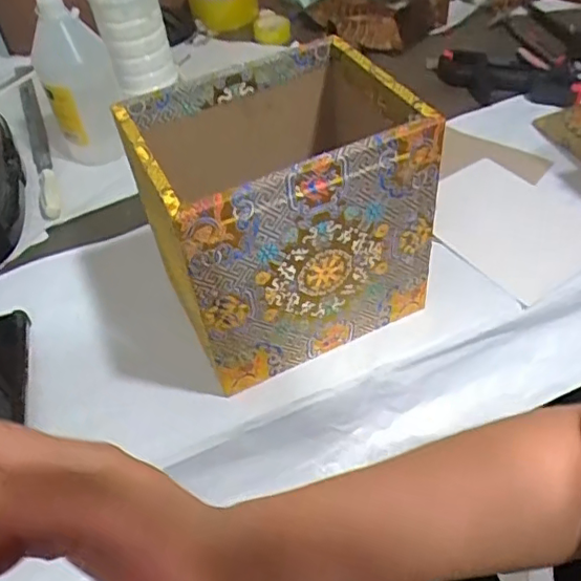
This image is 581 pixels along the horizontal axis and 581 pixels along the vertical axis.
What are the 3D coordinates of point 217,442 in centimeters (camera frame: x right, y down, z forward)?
(-5.5, 11.3, 45.3)

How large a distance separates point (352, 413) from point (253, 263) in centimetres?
16.5

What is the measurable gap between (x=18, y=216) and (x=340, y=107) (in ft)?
1.167

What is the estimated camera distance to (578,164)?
24.68 inches

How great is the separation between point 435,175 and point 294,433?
0.219 metres

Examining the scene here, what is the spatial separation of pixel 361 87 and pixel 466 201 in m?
0.218

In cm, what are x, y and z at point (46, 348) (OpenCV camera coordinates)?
(-20.3, 4.8, 50.4)

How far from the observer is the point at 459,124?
2.250ft

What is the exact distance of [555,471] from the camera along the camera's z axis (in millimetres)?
329

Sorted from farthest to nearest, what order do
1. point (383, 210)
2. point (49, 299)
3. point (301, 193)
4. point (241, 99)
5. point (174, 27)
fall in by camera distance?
point (174, 27) → point (49, 299) → point (241, 99) → point (383, 210) → point (301, 193)

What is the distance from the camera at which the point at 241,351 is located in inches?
17.26

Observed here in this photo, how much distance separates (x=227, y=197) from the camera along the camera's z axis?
0.347 meters

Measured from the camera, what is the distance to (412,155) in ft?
1.278

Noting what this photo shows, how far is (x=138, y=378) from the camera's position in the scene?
490 mm

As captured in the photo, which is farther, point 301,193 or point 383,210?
point 383,210

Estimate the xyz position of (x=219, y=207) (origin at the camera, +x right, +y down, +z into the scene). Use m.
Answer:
(-0.041, -0.048, 0.348)

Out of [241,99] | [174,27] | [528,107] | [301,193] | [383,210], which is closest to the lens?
[301,193]

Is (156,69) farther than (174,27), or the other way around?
(174,27)

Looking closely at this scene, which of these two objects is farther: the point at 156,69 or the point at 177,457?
the point at 156,69

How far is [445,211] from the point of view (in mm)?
610

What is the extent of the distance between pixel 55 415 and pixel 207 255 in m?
0.199

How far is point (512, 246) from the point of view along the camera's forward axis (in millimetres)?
587

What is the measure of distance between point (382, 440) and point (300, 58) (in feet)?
1.017
